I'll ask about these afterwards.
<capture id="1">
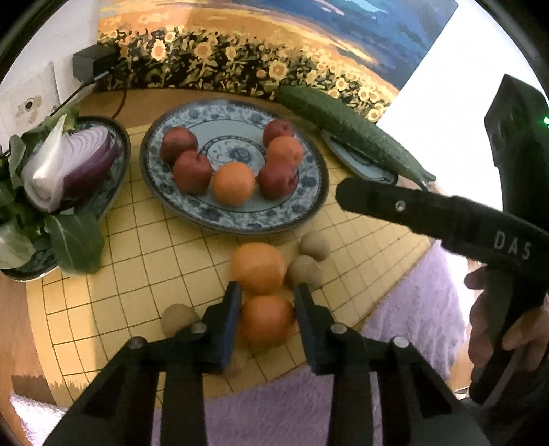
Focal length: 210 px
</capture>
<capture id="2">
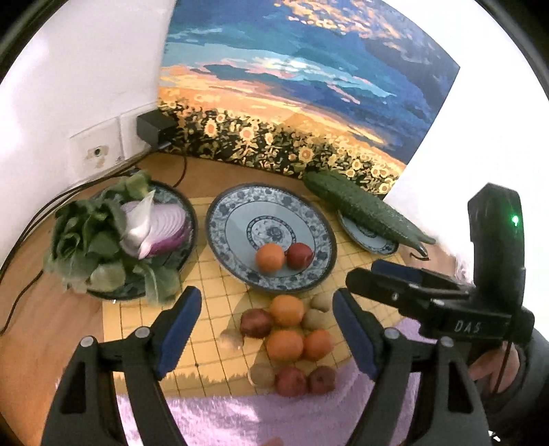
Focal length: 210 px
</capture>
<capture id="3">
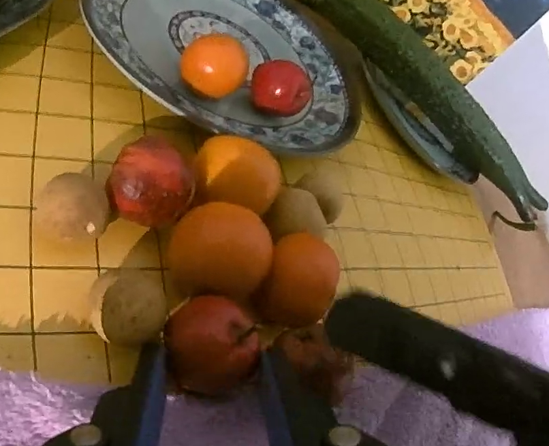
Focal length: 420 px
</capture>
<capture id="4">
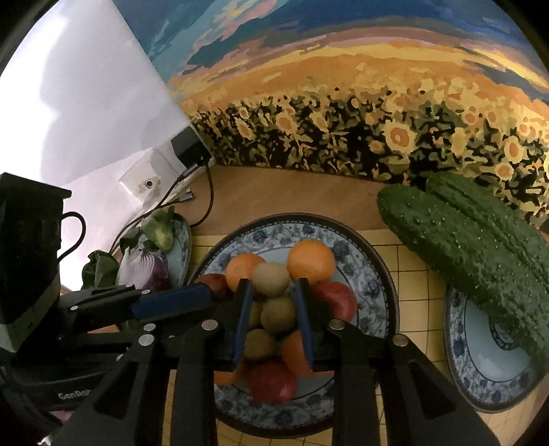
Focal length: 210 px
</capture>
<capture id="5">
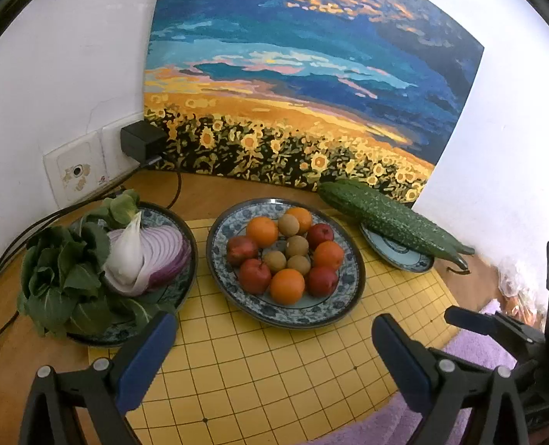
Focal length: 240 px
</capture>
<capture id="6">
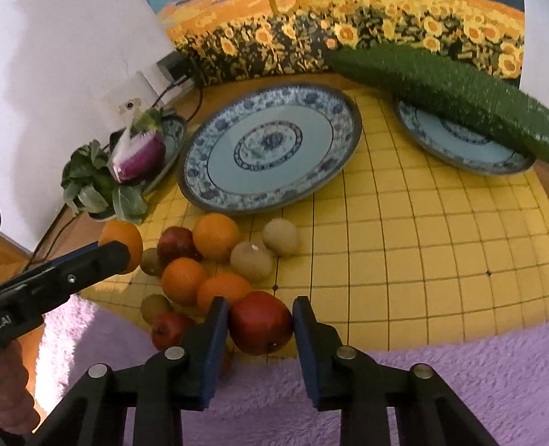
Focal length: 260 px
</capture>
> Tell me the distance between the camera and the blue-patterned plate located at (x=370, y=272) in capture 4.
0.133 metres.
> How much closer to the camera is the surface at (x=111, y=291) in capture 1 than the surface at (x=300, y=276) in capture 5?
0.105 metres.
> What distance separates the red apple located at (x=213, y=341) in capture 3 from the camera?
0.113 metres.
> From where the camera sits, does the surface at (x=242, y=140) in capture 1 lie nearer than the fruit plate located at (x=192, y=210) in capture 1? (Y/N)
N.
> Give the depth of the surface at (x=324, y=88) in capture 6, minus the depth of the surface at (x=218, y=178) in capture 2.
-0.101 metres.
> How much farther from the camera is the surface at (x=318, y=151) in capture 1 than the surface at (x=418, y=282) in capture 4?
0.088 metres.
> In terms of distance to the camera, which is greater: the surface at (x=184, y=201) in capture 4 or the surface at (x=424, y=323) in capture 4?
The surface at (x=184, y=201) in capture 4.
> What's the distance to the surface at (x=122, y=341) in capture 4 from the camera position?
0.070 metres.
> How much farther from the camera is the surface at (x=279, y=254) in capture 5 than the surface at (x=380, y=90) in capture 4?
0.122 metres.
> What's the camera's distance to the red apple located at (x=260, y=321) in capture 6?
0.108 metres.
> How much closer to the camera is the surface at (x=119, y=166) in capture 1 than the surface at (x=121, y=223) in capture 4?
0.195 metres.
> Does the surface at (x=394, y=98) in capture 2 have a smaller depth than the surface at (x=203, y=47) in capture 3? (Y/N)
N.
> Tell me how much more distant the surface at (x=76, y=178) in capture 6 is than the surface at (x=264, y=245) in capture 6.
0.056 metres.
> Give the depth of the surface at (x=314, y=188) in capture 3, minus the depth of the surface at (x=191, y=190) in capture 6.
-0.034 metres.
